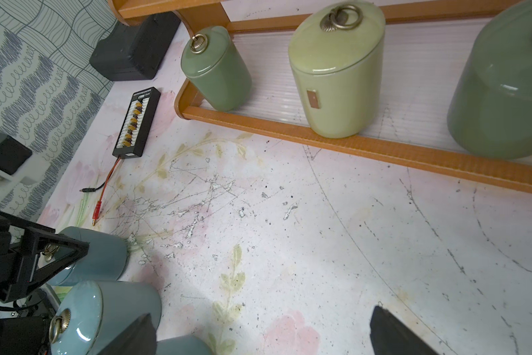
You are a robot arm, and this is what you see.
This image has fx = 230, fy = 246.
Input: Which is closer to the fingertips of the gripper in this image, the light blue tea canister located at (102, 265) or the small tan label?
Output: the small tan label
Input: In the picture, would the sage green canister located at (214, 67) be moved right or left to get to the light blue tea canister located at (102, 265)?
Output: left
Input: To drag the sage green canister located at (214, 67) across to the light blue tea canister located at (102, 265), does it go up or down in the image?
Output: down
